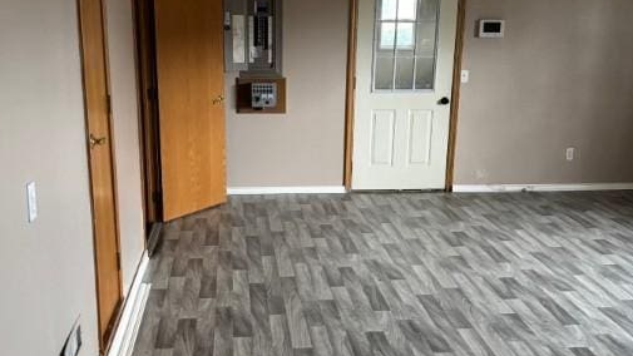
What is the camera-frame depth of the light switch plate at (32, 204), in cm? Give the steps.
Opposite edges: (30, 181), (33, 222)
True span across the view ≈ 12.3 cm
Span in the image = √((33 − 30)² + (222 − 181)²) = 41 px
Focal length ≈ 650 px
Distance from the camera = focal length × true span ÷ span in the image = 650 × 12.3 ÷ 41 = 195.0 cm
